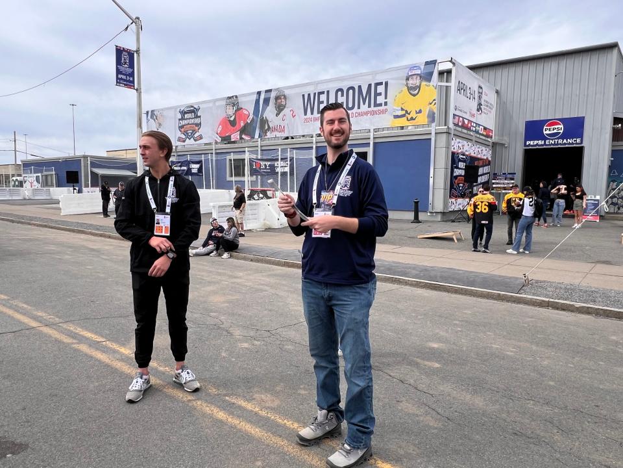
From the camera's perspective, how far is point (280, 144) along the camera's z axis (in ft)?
78.9

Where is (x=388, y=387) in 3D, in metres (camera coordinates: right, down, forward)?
(0.65, 1.30, 3.73)

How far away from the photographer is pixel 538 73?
2384 cm

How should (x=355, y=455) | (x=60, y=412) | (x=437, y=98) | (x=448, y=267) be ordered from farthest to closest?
1. (x=437, y=98)
2. (x=448, y=267)
3. (x=60, y=412)
4. (x=355, y=455)

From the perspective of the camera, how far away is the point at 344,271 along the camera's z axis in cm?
254

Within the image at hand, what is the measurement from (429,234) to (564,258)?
4133mm

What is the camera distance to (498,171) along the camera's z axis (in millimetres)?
25156

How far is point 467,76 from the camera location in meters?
20.3

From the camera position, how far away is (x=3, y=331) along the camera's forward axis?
4.87 m

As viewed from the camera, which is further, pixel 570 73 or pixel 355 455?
pixel 570 73

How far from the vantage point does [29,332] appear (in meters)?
4.86

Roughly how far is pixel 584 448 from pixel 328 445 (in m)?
1.68

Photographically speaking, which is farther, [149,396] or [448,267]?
[448,267]

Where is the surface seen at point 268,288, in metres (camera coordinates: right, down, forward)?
(-0.74, 0.94, 7.62)

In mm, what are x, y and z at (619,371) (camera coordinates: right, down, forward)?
(2955, 1317, 4211)

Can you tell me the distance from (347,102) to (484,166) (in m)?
7.94

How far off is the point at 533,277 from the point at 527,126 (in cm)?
1896

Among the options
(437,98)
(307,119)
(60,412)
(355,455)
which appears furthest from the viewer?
(307,119)

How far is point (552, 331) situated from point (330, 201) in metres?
4.37

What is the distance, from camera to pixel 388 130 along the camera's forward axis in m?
20.3

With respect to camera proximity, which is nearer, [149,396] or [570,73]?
[149,396]

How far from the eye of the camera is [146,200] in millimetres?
3432

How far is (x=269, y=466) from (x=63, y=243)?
12.6 metres
